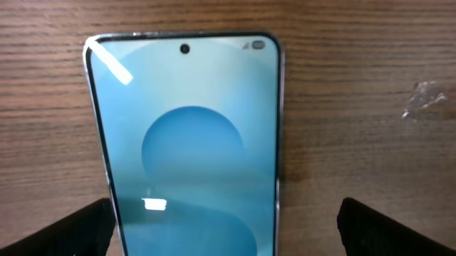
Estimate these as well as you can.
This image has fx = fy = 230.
L/R of the phone at (187, 91) w.r.t. gripper:
left
tool tip to the phone at (187, 91) along axis:
0.02 m
the phone at (187, 91) up/down from approach axis (gripper frame):
up: 0.05 m
